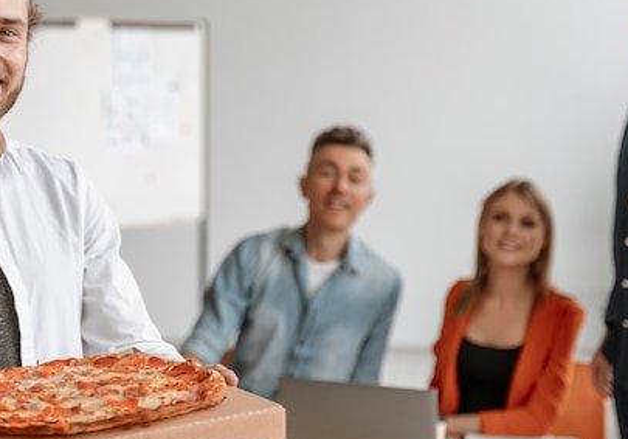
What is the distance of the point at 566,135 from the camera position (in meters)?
7.02

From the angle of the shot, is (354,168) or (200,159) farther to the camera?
(200,159)

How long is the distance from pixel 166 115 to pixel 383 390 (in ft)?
11.5

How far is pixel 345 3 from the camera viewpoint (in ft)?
23.2

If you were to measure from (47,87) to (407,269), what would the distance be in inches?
95.4

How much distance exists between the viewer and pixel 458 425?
3494mm

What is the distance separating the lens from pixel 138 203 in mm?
6073

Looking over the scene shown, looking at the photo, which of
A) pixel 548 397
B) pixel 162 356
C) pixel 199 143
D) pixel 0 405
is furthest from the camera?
pixel 199 143

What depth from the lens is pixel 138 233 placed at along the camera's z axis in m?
7.24

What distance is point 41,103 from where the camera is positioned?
572 centimetres

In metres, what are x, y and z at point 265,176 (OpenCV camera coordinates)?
(-0.27, -0.24, 7.19)

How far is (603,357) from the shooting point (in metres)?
3.50

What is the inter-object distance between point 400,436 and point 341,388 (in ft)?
0.55

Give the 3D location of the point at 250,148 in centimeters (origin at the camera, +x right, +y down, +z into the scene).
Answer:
(-35, -39, 715)

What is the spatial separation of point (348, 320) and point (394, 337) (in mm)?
3555

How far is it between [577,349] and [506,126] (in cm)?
130

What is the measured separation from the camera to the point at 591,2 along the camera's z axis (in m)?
6.97

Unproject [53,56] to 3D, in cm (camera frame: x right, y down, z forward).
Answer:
(-116, -73, 573)

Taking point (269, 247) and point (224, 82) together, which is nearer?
point (269, 247)

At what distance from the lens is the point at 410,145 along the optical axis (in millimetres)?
7119

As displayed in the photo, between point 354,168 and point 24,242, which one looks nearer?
point 24,242

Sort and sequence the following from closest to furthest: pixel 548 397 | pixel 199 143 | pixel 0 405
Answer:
pixel 0 405 → pixel 548 397 → pixel 199 143

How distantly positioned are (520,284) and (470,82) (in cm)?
344
